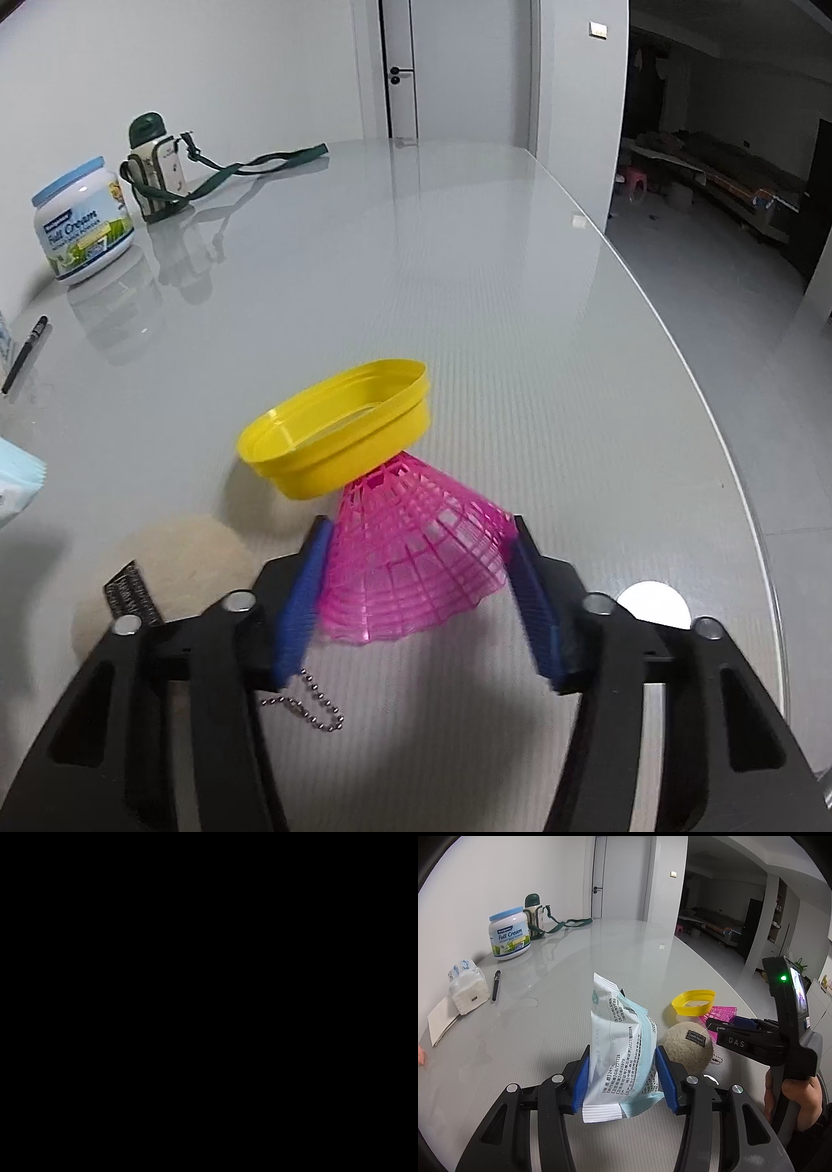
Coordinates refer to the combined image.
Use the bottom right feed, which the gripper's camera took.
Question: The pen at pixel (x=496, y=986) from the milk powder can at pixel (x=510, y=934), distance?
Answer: roughly 0.189 m

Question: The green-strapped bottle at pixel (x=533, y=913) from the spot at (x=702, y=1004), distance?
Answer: roughly 0.653 m

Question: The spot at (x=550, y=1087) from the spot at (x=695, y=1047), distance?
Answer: roughly 0.150 m

